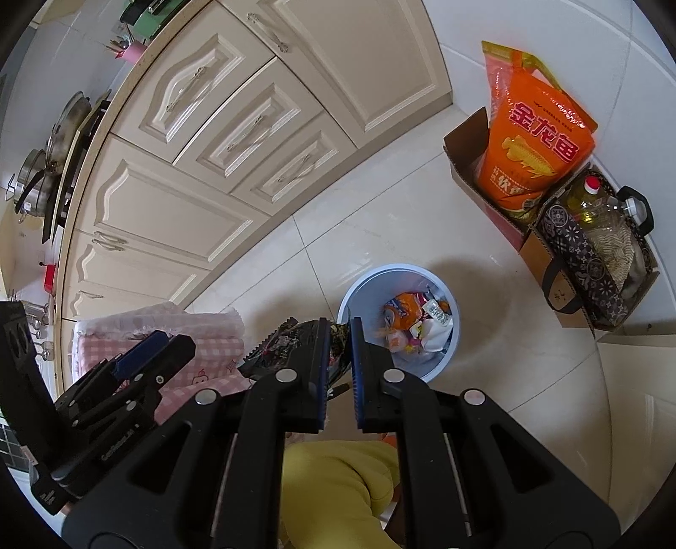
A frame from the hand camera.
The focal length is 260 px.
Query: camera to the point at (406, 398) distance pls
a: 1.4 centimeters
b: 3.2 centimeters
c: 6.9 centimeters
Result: c
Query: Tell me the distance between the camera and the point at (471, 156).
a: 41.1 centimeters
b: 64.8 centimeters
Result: b
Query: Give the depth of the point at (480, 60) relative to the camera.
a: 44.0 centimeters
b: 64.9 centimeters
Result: a
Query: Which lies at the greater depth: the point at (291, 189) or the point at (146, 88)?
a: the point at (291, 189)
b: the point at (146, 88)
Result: a
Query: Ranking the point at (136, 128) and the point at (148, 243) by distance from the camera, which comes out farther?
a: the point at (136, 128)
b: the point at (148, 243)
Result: b
